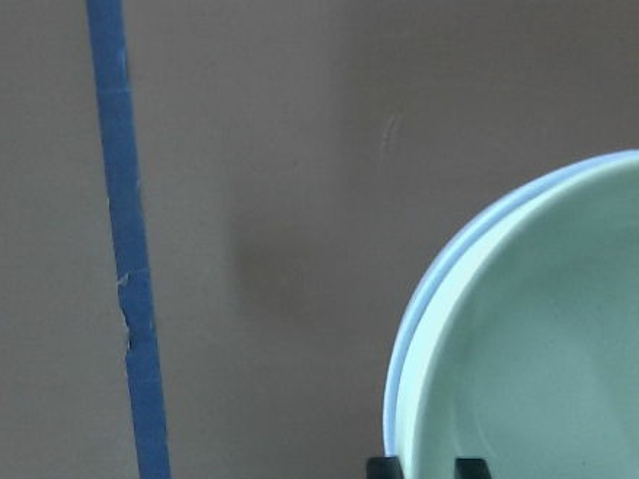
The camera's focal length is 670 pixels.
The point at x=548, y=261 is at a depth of 20.2 cm.
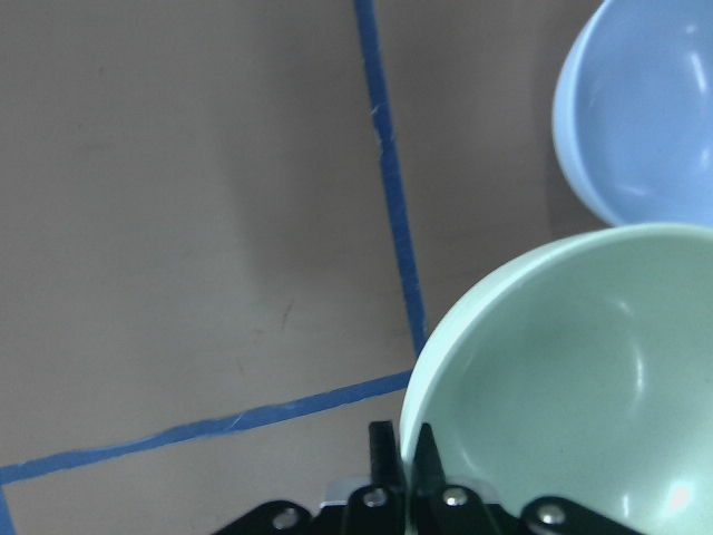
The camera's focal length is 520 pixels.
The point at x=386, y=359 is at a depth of 28.8 cm.
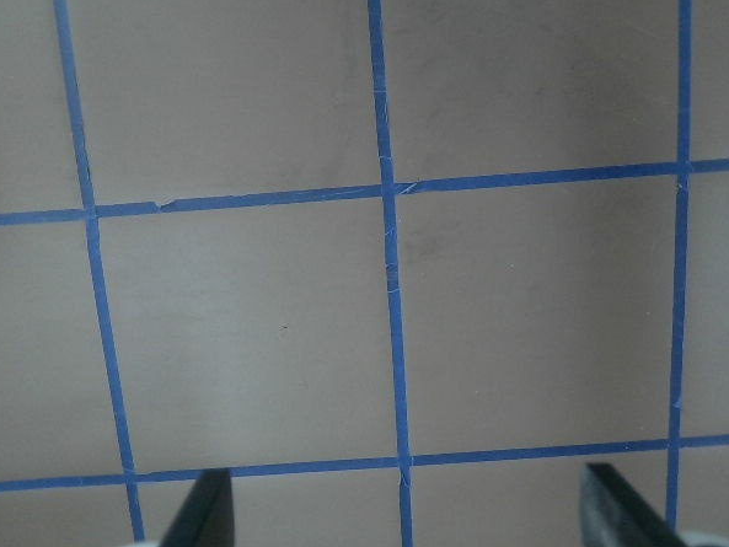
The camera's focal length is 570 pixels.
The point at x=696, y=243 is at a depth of 47.3 cm.
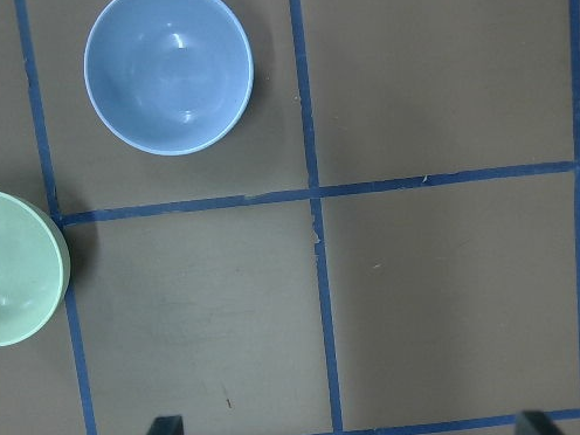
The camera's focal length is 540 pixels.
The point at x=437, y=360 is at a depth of 51.1 cm.
